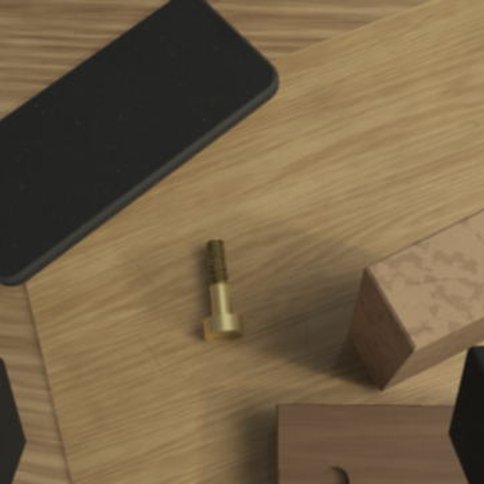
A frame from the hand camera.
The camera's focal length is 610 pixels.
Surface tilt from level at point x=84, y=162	0°
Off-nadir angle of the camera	22°
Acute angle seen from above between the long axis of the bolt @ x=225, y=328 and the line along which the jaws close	85°
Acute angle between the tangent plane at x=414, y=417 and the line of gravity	90°
